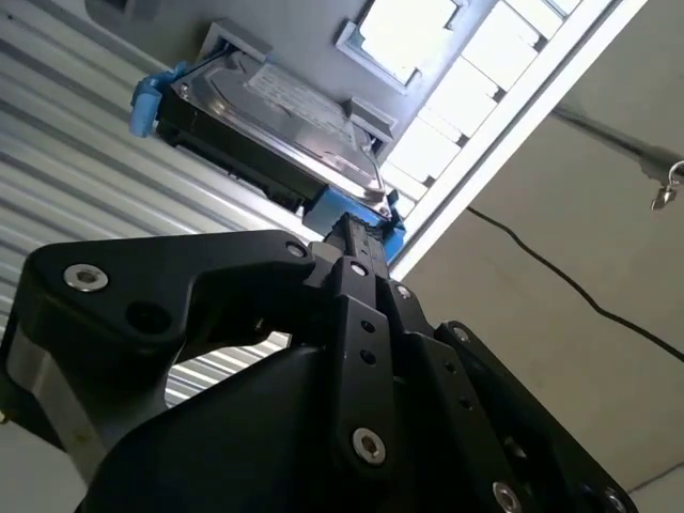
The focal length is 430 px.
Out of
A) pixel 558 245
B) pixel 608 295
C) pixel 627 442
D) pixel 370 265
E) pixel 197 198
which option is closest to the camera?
pixel 370 265

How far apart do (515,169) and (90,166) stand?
108.7 centimetres

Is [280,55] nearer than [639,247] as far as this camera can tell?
Yes

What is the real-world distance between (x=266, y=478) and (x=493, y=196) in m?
1.242

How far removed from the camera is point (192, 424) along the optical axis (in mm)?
63

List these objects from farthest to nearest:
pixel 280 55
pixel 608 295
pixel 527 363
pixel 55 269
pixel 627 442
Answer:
pixel 627 442, pixel 527 363, pixel 608 295, pixel 280 55, pixel 55 269

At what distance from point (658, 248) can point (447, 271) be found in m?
0.654

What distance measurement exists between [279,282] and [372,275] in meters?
0.030

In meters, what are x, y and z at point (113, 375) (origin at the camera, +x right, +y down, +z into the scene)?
(-0.036, 0.019, 0.067)

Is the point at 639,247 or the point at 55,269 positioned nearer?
the point at 55,269

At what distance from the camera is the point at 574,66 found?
0.290 meters

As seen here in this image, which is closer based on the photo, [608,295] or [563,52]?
[563,52]

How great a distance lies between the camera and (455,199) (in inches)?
13.47

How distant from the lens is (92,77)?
0.942 feet

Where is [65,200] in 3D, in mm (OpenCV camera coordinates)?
(-220, -43, 336)

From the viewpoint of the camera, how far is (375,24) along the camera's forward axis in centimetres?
25.7

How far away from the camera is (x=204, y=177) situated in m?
0.329

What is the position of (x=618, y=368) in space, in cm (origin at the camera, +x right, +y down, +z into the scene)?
(105.2, 43.1, 158.5)

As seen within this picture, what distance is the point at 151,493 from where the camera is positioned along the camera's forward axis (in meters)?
0.052

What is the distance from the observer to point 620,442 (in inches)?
73.38

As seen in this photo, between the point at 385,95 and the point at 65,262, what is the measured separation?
10.09 inches

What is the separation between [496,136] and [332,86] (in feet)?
0.423

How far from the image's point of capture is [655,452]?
192.1 centimetres
